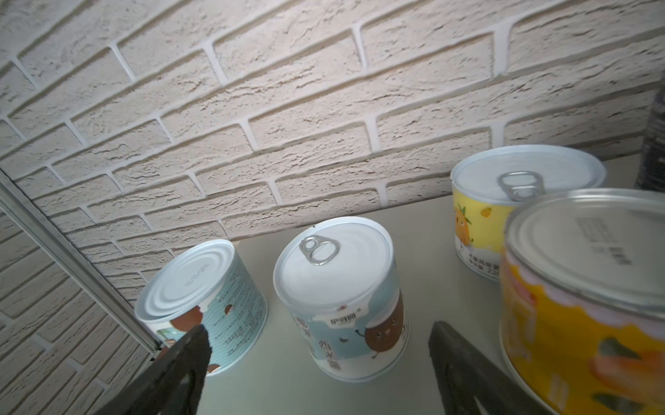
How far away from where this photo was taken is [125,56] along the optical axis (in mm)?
319

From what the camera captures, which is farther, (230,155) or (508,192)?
(230,155)

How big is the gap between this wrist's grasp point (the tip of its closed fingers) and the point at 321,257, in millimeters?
58

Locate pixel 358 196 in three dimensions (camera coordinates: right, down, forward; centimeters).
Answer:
(6.2, -0.8, 36.2)

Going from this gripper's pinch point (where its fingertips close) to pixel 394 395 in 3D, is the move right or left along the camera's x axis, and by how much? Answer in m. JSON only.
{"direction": "right", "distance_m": 0.043}

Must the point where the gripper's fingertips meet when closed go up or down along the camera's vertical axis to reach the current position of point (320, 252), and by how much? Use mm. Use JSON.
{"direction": "up", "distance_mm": 19}

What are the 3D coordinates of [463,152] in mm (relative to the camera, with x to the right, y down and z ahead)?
(186, -60, 298)

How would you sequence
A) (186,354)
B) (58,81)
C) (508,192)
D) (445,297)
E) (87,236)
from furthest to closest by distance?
1. (87,236)
2. (58,81)
3. (445,297)
4. (508,192)
5. (186,354)

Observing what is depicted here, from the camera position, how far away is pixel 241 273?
181mm

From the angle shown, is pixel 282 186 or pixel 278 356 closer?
pixel 278 356

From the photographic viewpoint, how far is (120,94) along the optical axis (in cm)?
35.1

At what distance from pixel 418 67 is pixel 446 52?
1.14 inches

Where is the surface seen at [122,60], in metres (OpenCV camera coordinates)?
(-0.273, -0.185, 0.323)

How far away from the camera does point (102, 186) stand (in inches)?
18.36

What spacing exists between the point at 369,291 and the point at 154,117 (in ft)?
1.33

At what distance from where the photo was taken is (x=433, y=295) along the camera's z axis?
0.554 feet

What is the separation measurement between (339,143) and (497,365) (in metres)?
0.26

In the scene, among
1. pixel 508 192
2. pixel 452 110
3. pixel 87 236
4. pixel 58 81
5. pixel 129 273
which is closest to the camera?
pixel 508 192

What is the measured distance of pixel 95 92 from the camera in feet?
1.18

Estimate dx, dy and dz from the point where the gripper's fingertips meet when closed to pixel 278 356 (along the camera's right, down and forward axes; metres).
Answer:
(-0.028, 0.054, 0.075)

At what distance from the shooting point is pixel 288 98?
12.08 inches

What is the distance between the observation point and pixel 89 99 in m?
0.37

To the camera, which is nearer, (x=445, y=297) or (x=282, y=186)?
(x=445, y=297)

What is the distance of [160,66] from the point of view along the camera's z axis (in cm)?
31.7

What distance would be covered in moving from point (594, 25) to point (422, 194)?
0.22 m

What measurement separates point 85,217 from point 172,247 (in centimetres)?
21.5

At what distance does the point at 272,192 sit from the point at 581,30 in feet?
1.29
